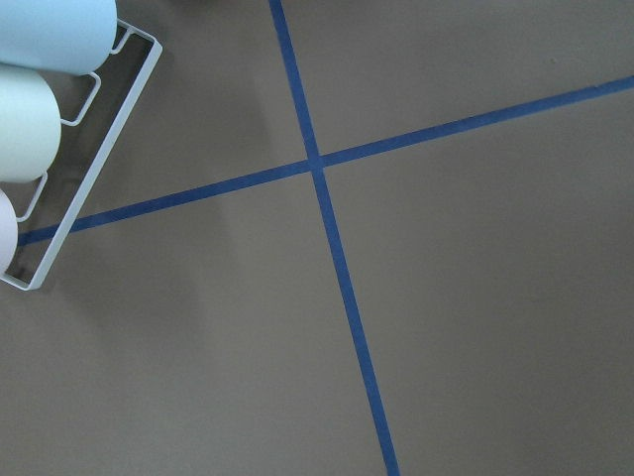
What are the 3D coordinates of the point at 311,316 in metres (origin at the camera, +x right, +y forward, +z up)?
(-0.005, 0.375, -0.062)

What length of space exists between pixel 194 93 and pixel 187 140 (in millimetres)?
39

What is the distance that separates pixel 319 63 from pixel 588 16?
0.22 m

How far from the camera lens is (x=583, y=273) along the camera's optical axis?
0.37 meters

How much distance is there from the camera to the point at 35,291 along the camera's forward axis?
38.0cm

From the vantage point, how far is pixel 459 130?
0.38 metres

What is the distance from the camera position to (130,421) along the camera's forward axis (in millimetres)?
377

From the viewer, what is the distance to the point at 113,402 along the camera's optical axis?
1.239 feet

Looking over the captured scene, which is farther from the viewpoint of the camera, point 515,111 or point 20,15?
point 515,111

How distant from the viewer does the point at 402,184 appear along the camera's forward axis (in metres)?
0.38

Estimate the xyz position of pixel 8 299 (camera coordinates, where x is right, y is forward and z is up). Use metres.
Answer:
(-0.256, 0.381, -0.049)

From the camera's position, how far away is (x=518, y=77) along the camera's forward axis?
0.37 meters

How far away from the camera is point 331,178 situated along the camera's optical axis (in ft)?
1.24

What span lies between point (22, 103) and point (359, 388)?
0.31m

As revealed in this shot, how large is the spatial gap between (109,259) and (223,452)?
0.602 ft

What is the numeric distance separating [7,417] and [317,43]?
15.81 inches

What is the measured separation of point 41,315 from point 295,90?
280 mm

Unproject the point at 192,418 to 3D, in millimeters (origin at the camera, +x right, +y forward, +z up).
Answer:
(-102, 376, -145)

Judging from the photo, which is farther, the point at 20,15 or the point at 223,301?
the point at 223,301

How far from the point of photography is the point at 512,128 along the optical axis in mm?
373
